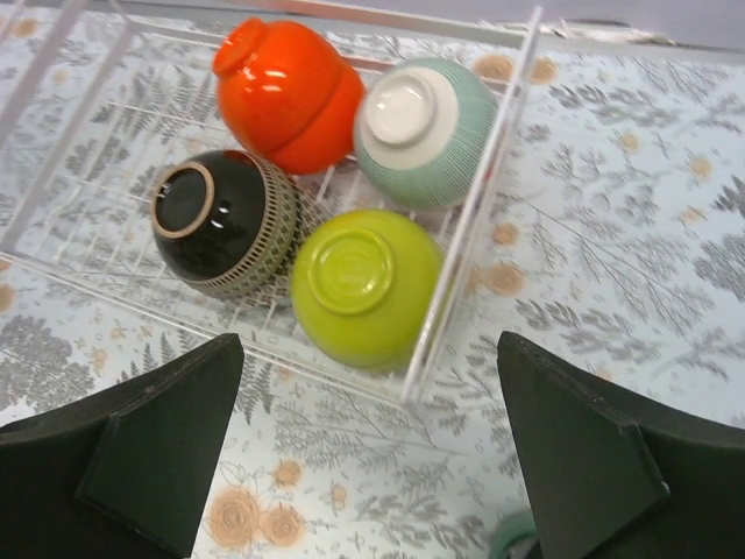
Is the dark patterned bowl at (224, 209) less than 6 centimetres wide?
No

quick one: does the pale blue-green bowl at (435, 183) move right or left to get to the dark patterned bowl at (224, 209)?
Left

